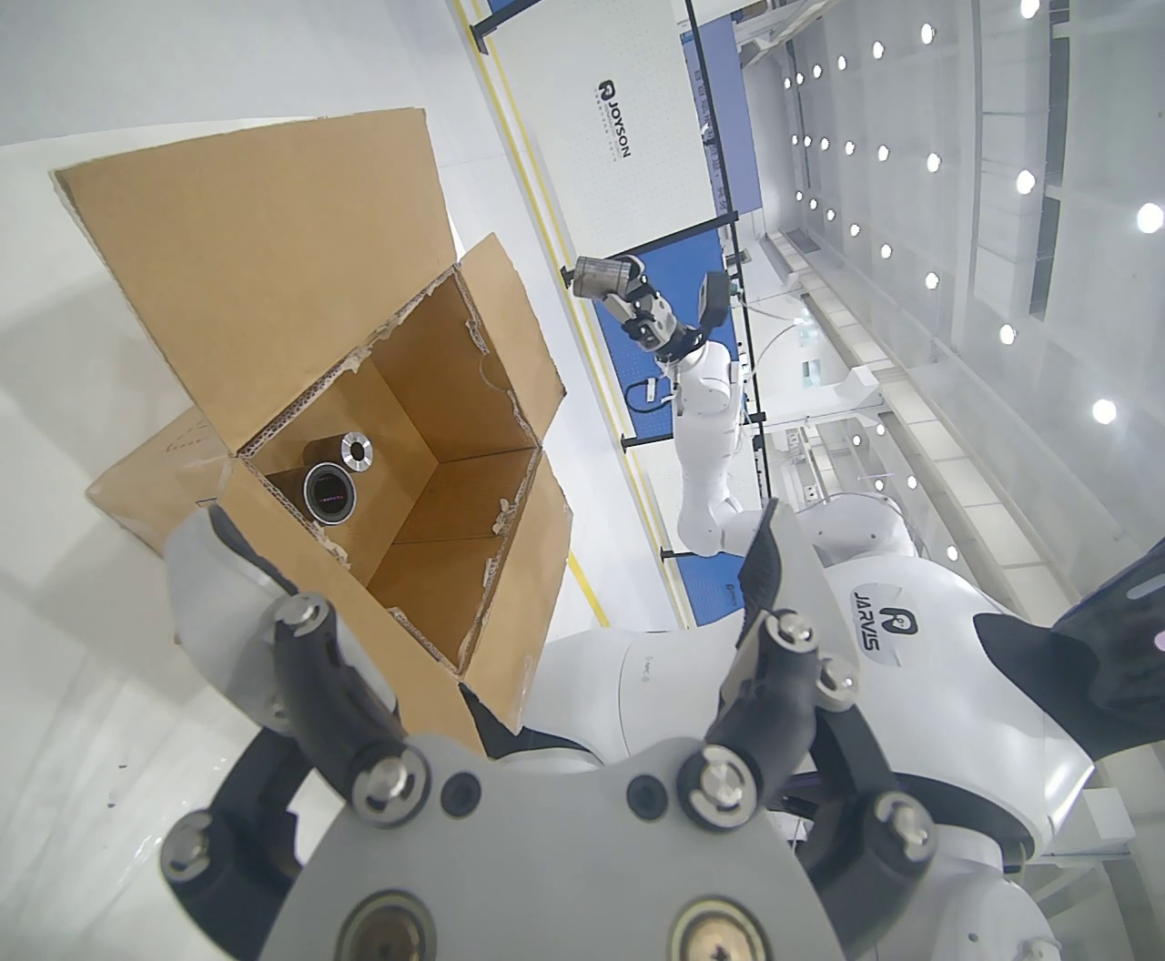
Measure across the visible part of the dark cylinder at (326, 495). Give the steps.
Actual size ≈ 5.3 cm
Edges: (300, 468), (348, 518)
Size in pixels = sqrt((348 - 300)^2 + (518 - 468)^2) = 69 px
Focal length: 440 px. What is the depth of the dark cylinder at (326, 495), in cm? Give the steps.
Distance from the camera = focal length * actual size / size in pixels = 440 * 5.3 / 69 = 33.8 cm
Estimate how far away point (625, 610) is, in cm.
330.4
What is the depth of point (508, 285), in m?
0.51
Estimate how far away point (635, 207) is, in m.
2.56
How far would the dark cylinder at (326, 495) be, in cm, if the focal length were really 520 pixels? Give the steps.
Distance from the camera = focal length * actual size / size in pixels = 520 * 5.3 / 69 = 39.9 cm
